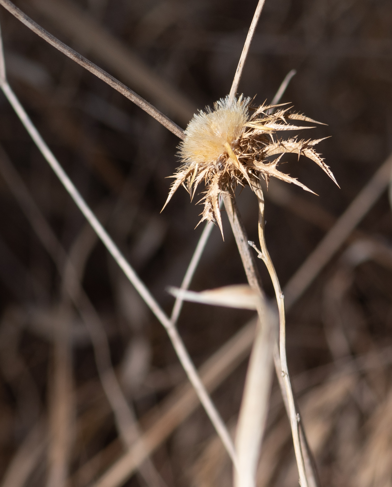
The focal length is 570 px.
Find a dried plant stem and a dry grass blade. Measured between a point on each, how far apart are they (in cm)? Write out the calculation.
Dried plant stem: at (192, 269), depth ≈ 14.8 cm
Dry grass blade: at (221, 296), depth ≈ 11.4 cm
Offset in the image plane ≈ 0.7 cm
Depth offset = 14.8 − 11.4 = 3.4 cm
Distance = √(offset in the image plane² + depth offset²) = √(0.7² + 3.4²) = 3.5 cm
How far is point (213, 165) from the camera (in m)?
0.110
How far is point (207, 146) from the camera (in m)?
0.108
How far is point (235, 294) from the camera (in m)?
0.112
